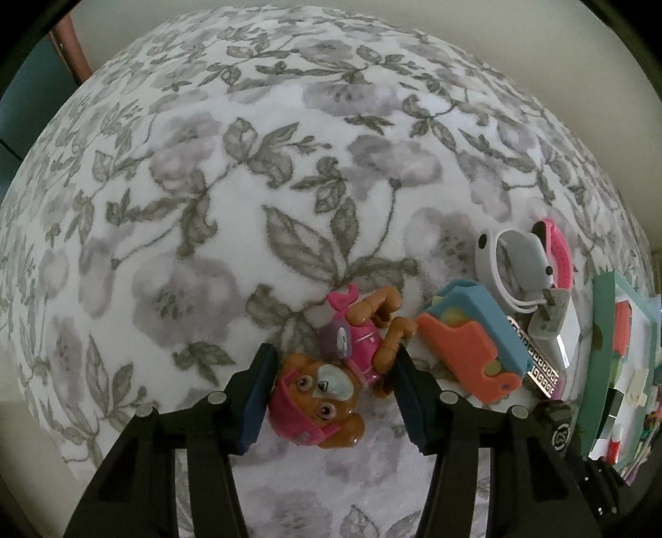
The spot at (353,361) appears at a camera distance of 10 cm.
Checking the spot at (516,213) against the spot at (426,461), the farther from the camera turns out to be the spot at (516,213).
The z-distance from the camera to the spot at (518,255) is 14 cm.
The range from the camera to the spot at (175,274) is 13 cm.
